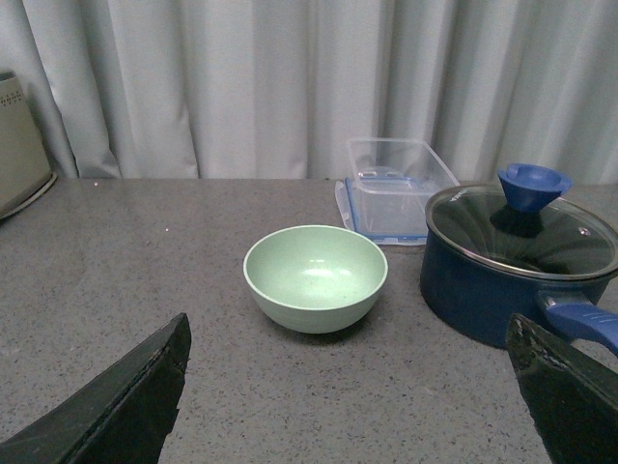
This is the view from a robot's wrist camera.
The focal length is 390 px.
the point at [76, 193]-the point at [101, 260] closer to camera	The point at [101, 260].
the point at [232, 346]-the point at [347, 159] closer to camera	The point at [232, 346].
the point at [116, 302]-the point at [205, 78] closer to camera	The point at [116, 302].
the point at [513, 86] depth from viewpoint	64 cm.
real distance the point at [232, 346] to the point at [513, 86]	62 cm.
